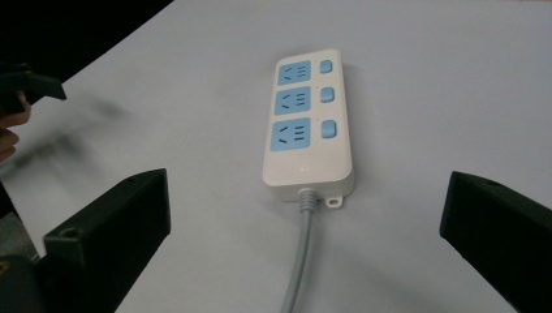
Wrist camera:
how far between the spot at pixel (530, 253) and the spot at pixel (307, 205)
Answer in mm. Measured in 3D, the distance from the spot at pixel (530, 253) to the spot at pixel (307, 205) is 151 millimetres.
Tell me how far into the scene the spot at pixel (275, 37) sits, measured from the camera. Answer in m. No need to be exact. Seen from the camera, the spot at pixel (275, 37) lies at a depth of 0.40 metres.
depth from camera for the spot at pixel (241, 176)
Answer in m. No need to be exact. Looking through the camera, the spot at pixel (241, 176) is about 0.27 metres away.
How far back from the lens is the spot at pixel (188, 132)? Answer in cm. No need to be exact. In this image, the depth of the spot at pixel (188, 132) is roughly 33 centimetres.
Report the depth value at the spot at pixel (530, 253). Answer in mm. The depth of the spot at pixel (530, 253) is 65 millimetres.
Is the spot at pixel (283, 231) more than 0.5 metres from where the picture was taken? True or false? False
